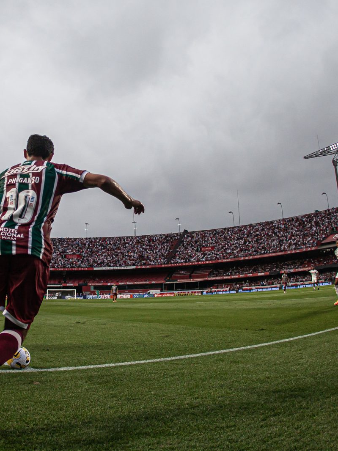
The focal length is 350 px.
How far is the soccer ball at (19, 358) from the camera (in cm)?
426.6
